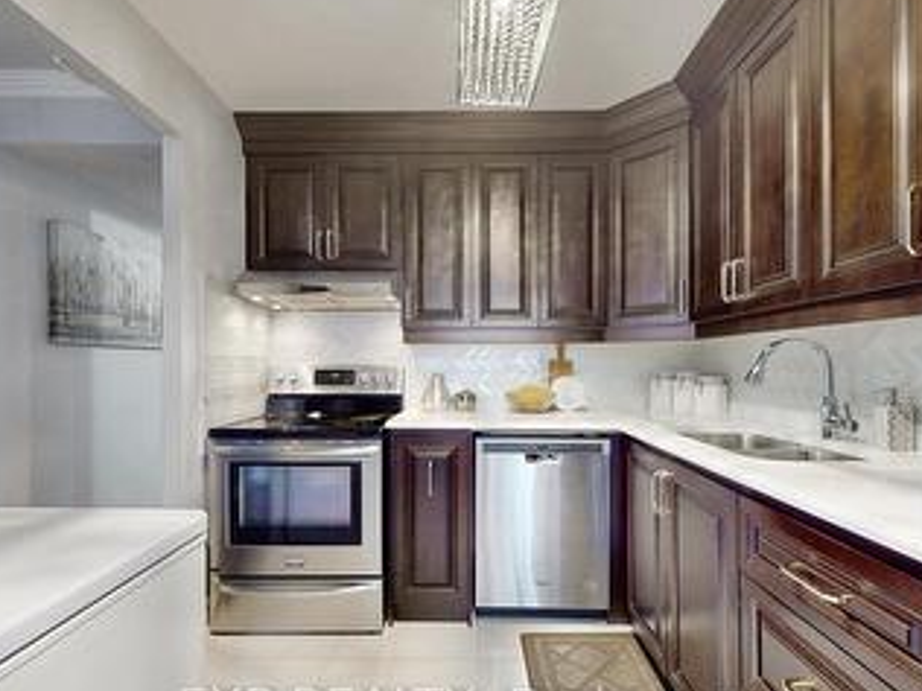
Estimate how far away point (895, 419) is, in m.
1.796
